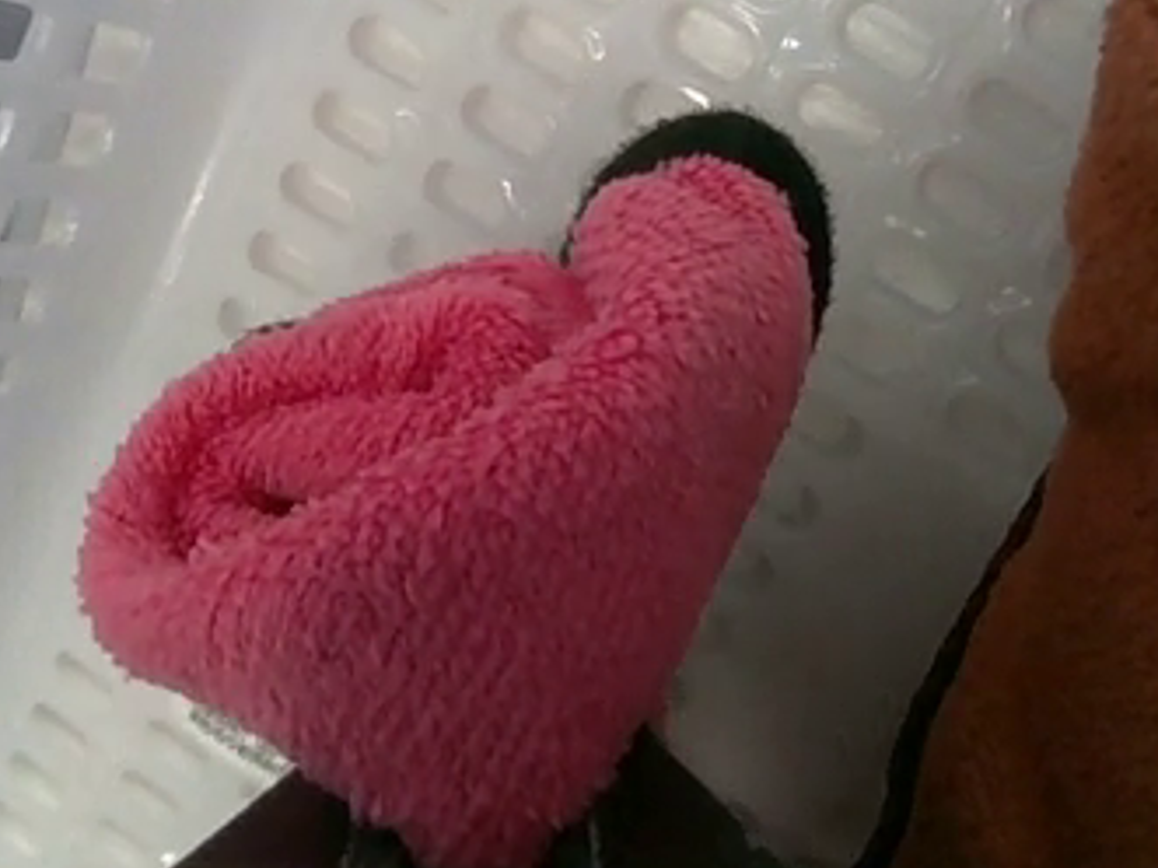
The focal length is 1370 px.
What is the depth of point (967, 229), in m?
0.140
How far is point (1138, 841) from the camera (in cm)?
9.4
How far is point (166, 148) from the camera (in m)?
0.160
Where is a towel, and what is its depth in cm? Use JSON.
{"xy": [414, 533], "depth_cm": 9.1}
